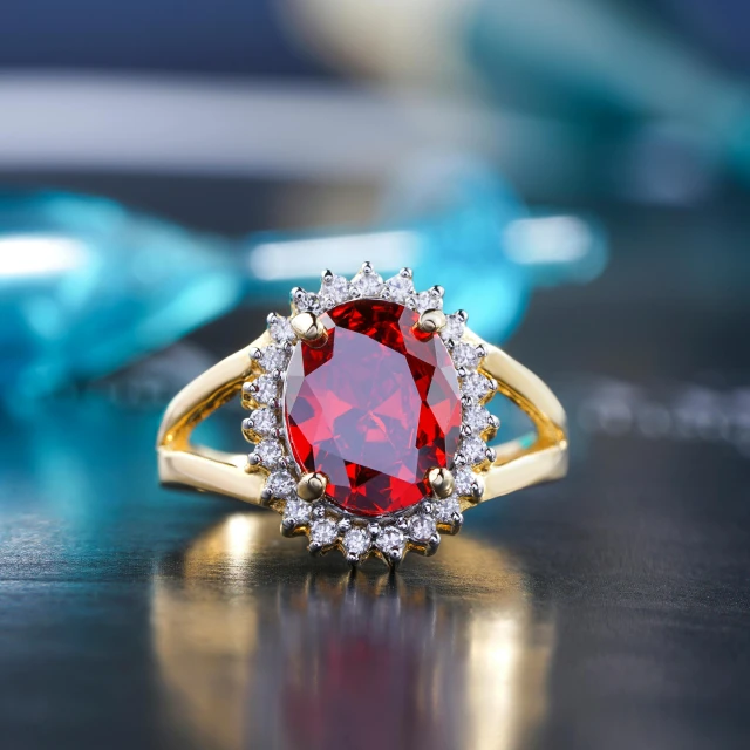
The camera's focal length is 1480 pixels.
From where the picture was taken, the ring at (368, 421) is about 71 mm away.
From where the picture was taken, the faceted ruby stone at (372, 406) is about 71 mm away.
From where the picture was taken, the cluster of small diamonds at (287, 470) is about 72 mm away.
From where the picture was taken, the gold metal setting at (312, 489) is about 70 mm away.
